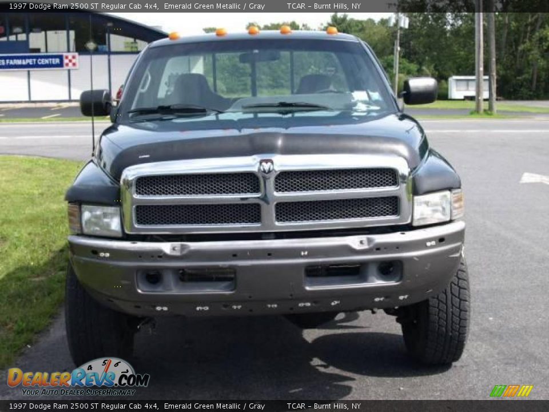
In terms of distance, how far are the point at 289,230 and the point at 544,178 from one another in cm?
967

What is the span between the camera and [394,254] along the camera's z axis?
12.1 ft

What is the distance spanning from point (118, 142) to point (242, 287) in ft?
3.66

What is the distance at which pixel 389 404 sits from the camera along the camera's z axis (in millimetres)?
3938

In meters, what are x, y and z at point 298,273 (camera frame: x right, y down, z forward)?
(0.11, 0.31, 3.63)

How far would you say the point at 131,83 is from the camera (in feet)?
17.7

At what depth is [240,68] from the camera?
5.42 m

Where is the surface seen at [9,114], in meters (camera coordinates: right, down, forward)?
(-12.79, -4.40, 38.31)

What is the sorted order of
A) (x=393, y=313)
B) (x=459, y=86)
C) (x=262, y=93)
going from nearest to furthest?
(x=393, y=313) → (x=262, y=93) → (x=459, y=86)

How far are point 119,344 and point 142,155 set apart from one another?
1.11 metres

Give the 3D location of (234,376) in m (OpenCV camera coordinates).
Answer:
(-0.22, 0.94, 4.38)

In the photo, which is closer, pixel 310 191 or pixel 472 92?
pixel 310 191

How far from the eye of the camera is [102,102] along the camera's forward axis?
5.58m

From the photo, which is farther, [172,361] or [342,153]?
[172,361]

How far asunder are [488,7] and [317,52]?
32380 mm

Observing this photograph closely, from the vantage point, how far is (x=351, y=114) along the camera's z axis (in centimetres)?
468

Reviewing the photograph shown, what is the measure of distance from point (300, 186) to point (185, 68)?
2015mm

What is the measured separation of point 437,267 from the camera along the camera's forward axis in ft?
12.5

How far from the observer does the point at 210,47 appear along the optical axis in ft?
18.2

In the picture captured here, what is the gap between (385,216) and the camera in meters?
3.79

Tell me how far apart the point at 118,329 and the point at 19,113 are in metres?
37.2

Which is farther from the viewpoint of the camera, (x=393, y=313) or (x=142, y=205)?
(x=393, y=313)

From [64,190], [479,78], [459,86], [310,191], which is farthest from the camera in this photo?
[459,86]
